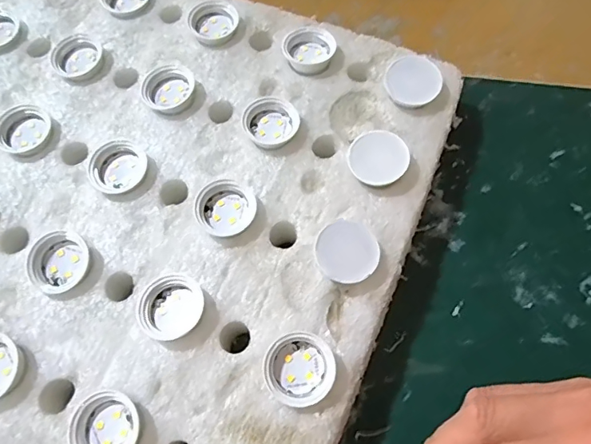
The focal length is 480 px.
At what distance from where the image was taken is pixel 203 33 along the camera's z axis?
330 millimetres

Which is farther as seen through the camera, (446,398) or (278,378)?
(446,398)

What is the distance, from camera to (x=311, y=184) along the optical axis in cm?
28.5

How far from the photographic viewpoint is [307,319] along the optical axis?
0.250m

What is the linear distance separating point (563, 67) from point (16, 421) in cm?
151.0

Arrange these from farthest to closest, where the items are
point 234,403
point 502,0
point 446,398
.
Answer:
point 502,0
point 446,398
point 234,403

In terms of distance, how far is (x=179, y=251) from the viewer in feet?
0.878

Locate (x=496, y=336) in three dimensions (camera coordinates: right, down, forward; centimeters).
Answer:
(11.6, 6.6, 27.6)

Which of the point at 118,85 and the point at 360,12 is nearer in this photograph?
the point at 118,85

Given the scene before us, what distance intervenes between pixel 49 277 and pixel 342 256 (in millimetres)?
161

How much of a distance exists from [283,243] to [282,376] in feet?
0.232

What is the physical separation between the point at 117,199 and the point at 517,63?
139.3cm

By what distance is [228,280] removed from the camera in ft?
0.850

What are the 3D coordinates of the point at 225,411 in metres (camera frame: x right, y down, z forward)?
(-0.034, 0.092, 0.232)

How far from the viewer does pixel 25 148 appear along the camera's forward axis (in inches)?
11.76

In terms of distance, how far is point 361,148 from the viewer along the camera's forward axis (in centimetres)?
27.7

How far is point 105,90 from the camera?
315 millimetres

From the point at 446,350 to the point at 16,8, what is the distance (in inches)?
14.80

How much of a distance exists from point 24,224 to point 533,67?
4.723 ft

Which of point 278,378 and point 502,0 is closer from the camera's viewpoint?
point 278,378

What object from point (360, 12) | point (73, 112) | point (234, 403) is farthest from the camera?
point (360, 12)

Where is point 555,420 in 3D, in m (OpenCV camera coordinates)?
(0.101, 0.077, 0.187)

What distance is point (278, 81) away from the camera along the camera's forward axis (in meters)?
0.311
